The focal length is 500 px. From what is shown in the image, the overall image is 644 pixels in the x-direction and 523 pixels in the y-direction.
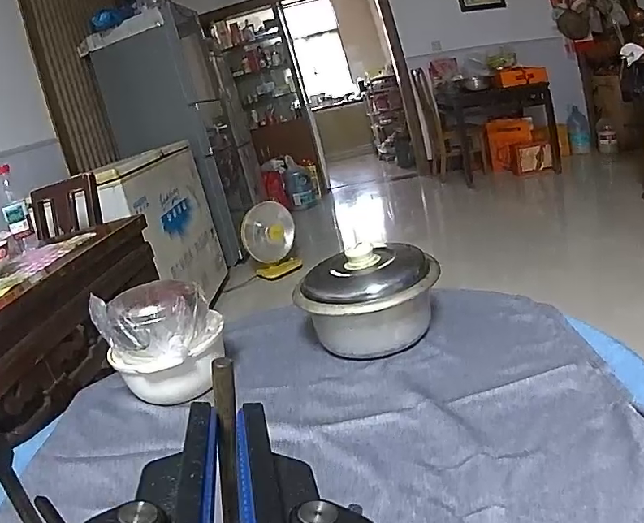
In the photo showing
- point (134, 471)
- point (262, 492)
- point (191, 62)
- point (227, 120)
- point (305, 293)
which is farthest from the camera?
point (227, 120)

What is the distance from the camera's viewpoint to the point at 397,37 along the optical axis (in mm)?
4413

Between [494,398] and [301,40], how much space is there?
15.877ft

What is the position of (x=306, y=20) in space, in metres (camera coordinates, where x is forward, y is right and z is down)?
(4.643, -0.064, -2.425)

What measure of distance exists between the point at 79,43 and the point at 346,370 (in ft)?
10.261

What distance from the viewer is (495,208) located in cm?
327.2

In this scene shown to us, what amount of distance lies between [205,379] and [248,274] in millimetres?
2385

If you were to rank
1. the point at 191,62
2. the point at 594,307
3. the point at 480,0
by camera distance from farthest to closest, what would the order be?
1. the point at 480,0
2. the point at 191,62
3. the point at 594,307

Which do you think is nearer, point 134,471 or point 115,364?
point 134,471

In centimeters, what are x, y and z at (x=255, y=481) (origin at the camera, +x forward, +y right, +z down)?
(8.9, -1.2, 4.2)

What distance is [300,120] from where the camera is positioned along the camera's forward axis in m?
4.786

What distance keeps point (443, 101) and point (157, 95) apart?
8.430 ft

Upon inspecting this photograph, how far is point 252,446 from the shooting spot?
0.330 ft

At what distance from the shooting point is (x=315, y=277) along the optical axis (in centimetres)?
73.7

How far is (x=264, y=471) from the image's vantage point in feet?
0.301

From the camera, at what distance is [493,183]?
3908 millimetres

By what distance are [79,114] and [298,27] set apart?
2749 millimetres

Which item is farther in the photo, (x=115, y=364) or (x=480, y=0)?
(x=480, y=0)

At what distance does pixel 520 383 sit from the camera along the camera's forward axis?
56.5 centimetres

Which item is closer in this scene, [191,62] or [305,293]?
[305,293]

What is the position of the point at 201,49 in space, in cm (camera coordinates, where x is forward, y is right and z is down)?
(338.2, -82.8, -157.5)

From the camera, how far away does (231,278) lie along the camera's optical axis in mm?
3028

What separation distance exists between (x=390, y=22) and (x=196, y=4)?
6.192ft
